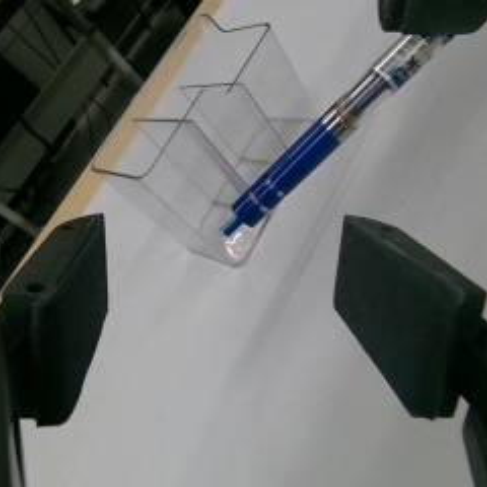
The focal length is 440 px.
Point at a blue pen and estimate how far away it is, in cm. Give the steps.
Location: (408, 55)
Edges: (229, 234), (426, 37)
Span in pixels = √((426 − 229)² + (234 − 37)²) = 279 px
Actual span ≈ 9.0 cm
Distance from the camera = focal length × actual span ÷ span in pixels = 440 × 9.0 ÷ 279 = 14.2 cm
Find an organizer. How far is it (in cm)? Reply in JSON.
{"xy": [232, 114], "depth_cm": 25.7}
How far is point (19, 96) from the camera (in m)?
1.930
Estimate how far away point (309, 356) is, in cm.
23.6
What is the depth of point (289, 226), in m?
0.290
